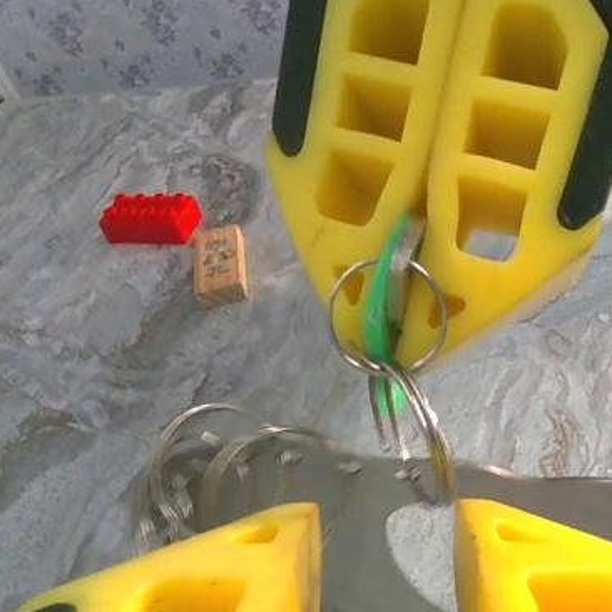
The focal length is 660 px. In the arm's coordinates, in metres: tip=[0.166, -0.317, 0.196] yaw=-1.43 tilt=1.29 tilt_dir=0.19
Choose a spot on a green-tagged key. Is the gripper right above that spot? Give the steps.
Green-tagged key: pixel (383, 357)
Where the gripper would land: below the image
Error right in the image ≈ 0.003 m
Error up in the image ≈ 0.022 m
Image right, in the arm's axes = (cos(yaw), sin(yaw)) = (cos(-1.43), sin(-1.43)) = (0.140, -0.990)
Image up, in the arm's axes = (-sin(yaw), cos(yaw)) = (0.990, 0.140)
Move = error right × image right + error up × image up = 0.003 × (0.140, -0.990) + 0.022 × (0.990, 0.140) = (0.022, 0.000) m
Goal = tip + move = (0.166, -0.317) + (0.022, 0.000) = (0.188, -0.317) m
Distance to move = √(0.022² + 0.000²) = 0.022 m
Lined up (within 0.02 m)? 0.022 ≥ 0.02, so no
